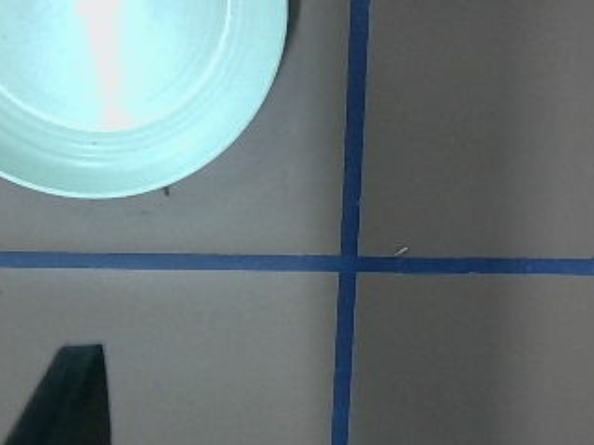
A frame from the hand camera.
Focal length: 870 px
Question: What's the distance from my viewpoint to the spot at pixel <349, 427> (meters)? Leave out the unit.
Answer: 0.536

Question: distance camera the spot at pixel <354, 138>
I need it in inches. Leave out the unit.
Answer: 18.2

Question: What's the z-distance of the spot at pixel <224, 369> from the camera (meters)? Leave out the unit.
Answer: 0.519

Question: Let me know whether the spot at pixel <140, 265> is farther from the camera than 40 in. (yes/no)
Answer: No.

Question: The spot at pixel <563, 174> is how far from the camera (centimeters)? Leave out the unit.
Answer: 47.0

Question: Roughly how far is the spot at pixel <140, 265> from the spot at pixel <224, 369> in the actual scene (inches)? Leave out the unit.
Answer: 3.2

